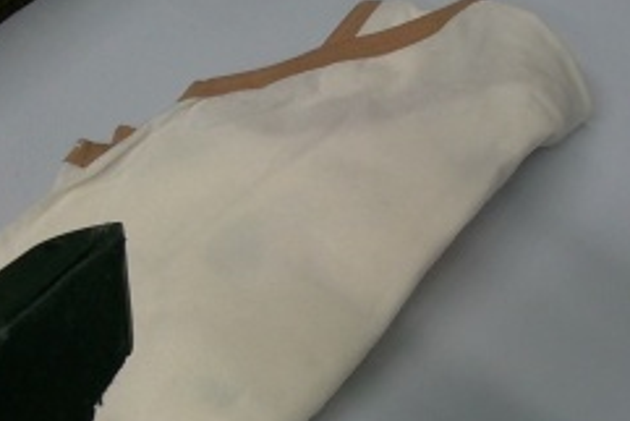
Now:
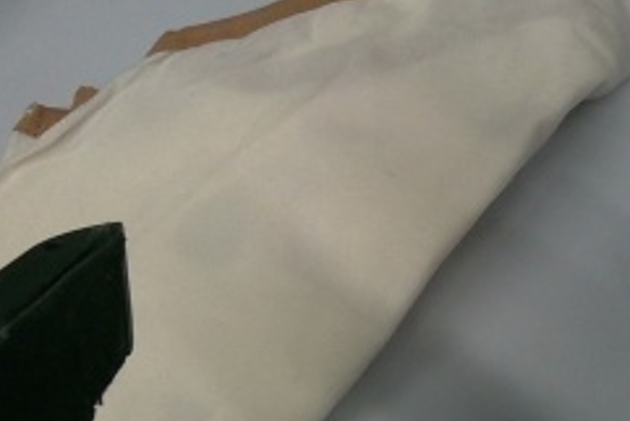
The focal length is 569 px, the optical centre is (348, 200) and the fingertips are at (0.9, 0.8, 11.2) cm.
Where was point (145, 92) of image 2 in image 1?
[177, 132]
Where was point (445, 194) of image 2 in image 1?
[429, 219]
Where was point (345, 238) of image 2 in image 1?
[348, 253]
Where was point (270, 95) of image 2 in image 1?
[285, 137]
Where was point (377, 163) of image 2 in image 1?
[374, 194]
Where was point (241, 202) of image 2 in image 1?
[262, 224]
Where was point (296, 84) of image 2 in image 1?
[307, 129]
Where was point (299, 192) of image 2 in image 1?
[310, 216]
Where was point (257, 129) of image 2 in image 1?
[274, 164]
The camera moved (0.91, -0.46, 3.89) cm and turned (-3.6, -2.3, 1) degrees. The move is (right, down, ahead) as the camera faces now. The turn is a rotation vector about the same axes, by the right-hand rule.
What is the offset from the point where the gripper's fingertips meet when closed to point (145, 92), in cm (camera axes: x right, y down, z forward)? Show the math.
Match in image 1: (177, 132)
Lens distortion: small
Without the rotation = (177, 132) rotated by (3.6, 2.3, -1) degrees = (199, 99)
Parallax in x = 199 - 145 = 54 px
Pixels from centre = 199 - 348 = -149 px
Depth = (focal length × move right - pixels from centre × move ahead) / parallax = (569 × 0.91 - (-149) × 3.89) / 54 = (517.79 - (-579.61)) / 54 = 1097.4 / 54 = 20.3 cm
Right of the camera = (x - centre x) × depth / focal length = (145 - 348) × 20.3 / 569 = -7.2 cm
Down from the camera = (y - centre y) × depth / focal length = (92 - 200) × 20.3 / 569 = -3.9 cm
Offset = (right, down, depth) - fingertips = (-7.2, -3.9, 20.3) - (0.9, 0.8, 11.2) = (-8.1, -4.7, 9.1) cm
Between the fingers? no
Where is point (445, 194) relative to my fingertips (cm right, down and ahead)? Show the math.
Match in image 1: (429, 219)
Lens distortion: small, but there's too little parallax to triangulate reliably
Estimated depth ≈ 14.7 cm
Right of the camera = (x - centre x) × depth / focal length = (445 - 348) × 14.7 / 569 = 2.5 cm
Down from the camera = (y - centre y) × depth / focal length = (194 - 200) × 14.7 / 569 = -0.2 cm
Offset = (right, down, depth) - fingertips = (2.5, -0.2, 14.7) - (0.9, 0.8, 11.2) = (1.6, -1.0, 3.5) cm
Between the fingers? no
